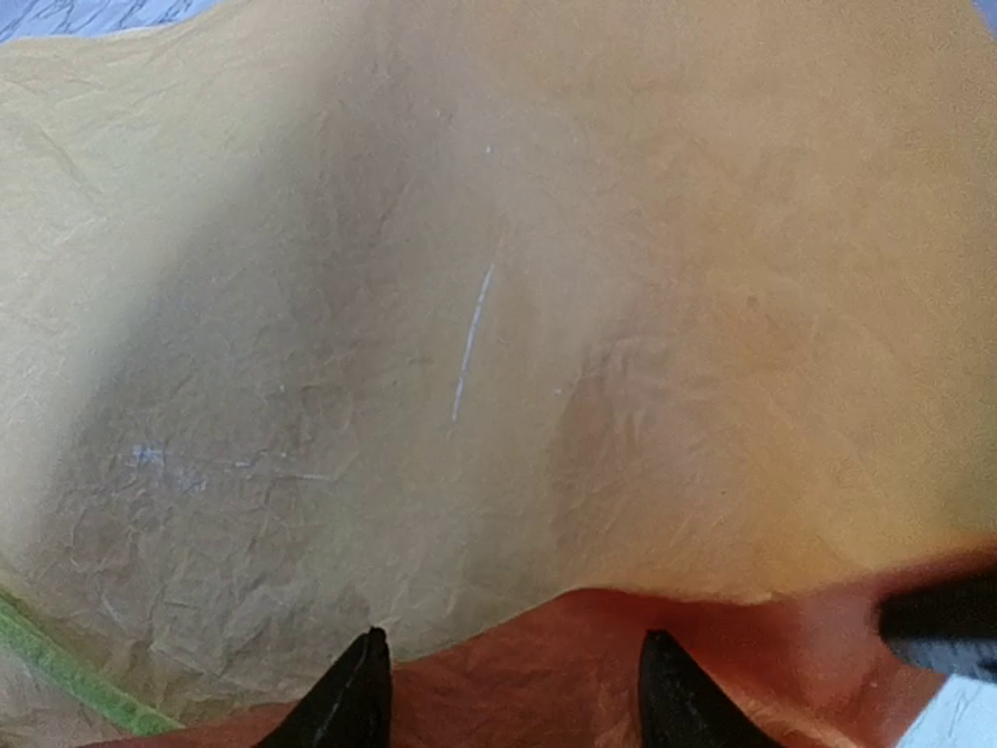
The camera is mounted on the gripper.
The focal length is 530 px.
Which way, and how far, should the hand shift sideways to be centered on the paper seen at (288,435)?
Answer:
5.3 cm left
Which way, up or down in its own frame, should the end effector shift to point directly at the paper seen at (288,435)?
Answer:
up
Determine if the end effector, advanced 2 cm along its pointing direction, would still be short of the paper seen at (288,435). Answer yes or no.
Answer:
yes
